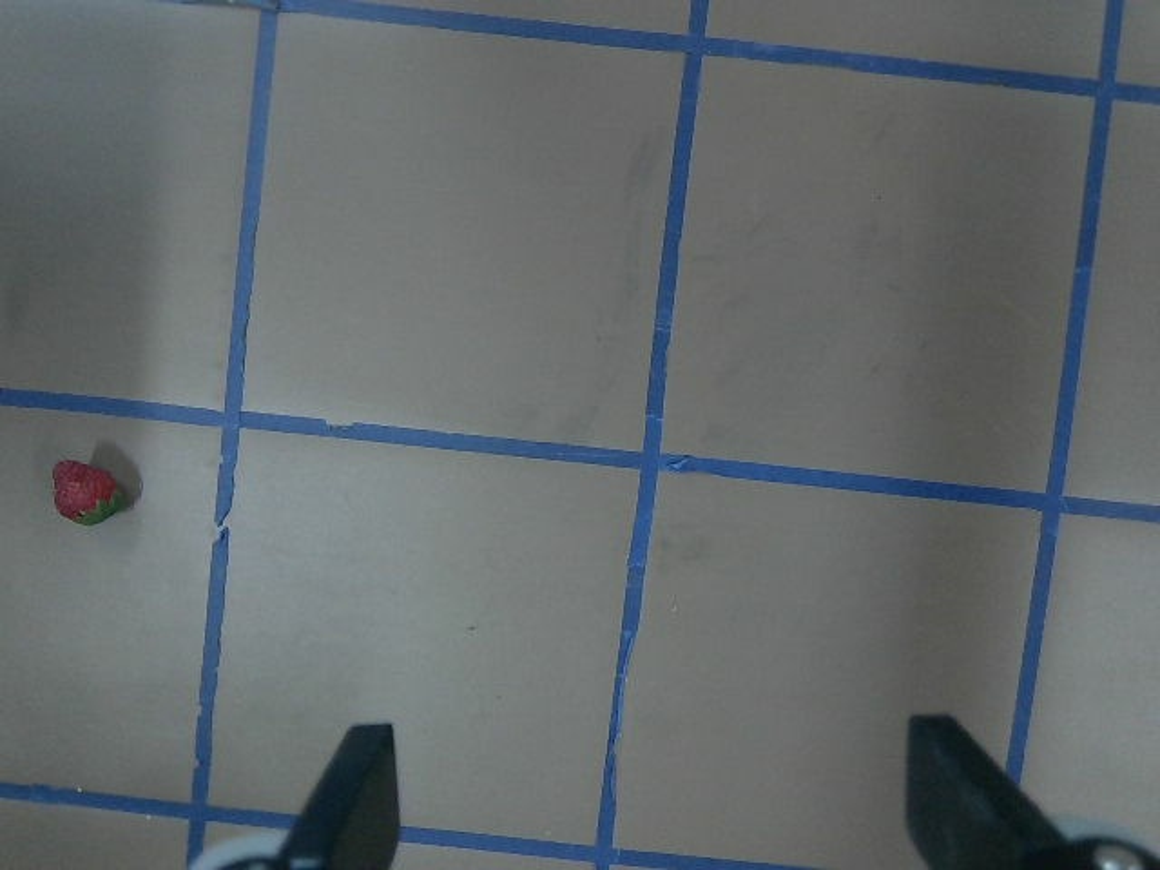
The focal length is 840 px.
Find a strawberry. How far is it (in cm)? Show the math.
Position in the image: (86, 490)
Edge pixels: (78, 520), (95, 469)
Apparent span = sqrt((95 - 78)^2 + (520 - 469)^2) = 54 px
True span ≈ 2.9 cm
Depth = focal length * true span / apparent span = 840 * 2.9 / 54 = 45.1 cm
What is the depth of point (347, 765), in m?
0.129
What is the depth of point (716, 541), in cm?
48.9
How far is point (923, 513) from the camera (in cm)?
48.8
